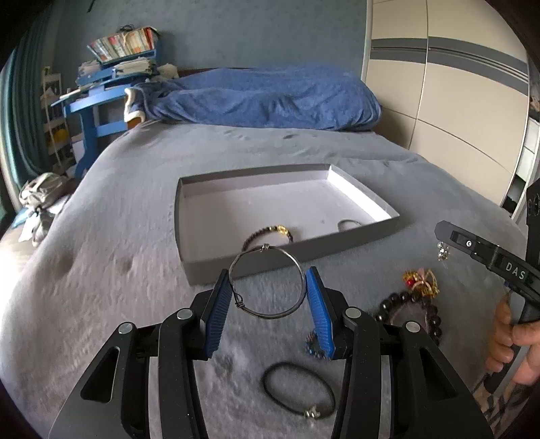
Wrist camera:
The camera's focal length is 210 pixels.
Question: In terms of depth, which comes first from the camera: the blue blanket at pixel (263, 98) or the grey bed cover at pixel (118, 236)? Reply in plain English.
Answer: That's the grey bed cover.

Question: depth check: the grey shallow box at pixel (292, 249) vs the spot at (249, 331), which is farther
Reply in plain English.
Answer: It's the grey shallow box at pixel (292, 249).

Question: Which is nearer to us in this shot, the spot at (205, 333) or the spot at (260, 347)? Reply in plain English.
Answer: The spot at (205, 333) is the nearer one.

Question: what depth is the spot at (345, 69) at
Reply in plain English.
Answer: Maybe 1535mm.

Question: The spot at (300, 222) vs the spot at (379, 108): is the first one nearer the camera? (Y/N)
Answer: Y

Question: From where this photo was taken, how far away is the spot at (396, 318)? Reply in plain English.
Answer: Looks like 167mm.

